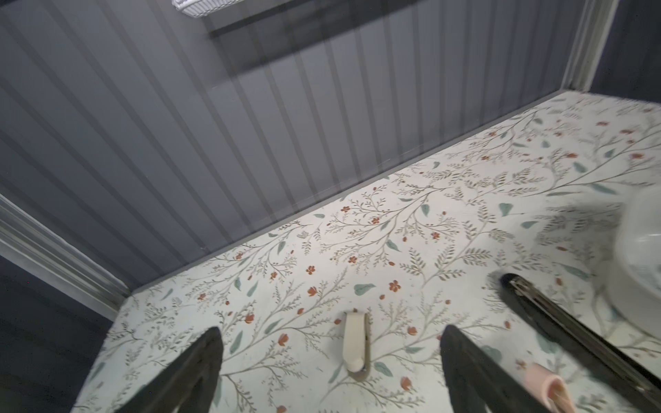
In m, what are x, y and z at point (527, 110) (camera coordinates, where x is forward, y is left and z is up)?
(0.547, -0.463, 0.211)

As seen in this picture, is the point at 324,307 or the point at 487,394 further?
the point at 324,307

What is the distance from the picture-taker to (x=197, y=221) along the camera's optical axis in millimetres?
503

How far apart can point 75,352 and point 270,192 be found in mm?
441

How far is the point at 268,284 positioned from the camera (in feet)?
1.321

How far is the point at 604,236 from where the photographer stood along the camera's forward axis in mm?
296

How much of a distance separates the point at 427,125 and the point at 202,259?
0.595 meters

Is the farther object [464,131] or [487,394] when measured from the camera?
[464,131]

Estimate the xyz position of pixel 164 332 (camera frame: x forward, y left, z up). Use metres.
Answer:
(0.395, 0.284, -0.201)

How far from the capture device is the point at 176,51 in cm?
35.2

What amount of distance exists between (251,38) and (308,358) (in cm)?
45.0

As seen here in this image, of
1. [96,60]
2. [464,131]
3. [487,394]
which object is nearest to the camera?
[487,394]

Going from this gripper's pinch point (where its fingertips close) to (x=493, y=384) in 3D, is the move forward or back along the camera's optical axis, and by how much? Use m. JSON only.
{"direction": "back", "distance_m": 0.029}

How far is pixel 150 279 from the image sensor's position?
541 millimetres

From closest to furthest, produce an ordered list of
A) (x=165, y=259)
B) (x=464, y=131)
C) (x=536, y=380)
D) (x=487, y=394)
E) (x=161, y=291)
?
(x=487, y=394) → (x=536, y=380) → (x=161, y=291) → (x=165, y=259) → (x=464, y=131)

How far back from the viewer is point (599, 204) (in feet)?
1.080

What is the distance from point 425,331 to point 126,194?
0.544 meters

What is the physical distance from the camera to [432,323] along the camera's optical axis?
0.933 ft

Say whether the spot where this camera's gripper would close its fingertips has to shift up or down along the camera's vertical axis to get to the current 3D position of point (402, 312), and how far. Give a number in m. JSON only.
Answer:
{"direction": "down", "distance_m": 0.079}

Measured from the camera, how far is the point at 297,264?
0.418 m

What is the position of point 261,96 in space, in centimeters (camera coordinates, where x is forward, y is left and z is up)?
(41.6, 12.5, 18.5)

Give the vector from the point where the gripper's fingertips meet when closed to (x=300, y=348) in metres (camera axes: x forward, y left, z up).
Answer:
(0.216, 0.040, -0.127)

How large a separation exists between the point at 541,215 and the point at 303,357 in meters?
0.389

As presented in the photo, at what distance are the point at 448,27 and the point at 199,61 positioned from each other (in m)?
0.456

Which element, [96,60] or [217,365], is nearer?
[217,365]

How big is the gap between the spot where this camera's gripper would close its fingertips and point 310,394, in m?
0.234

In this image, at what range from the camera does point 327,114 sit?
46.7 centimetres
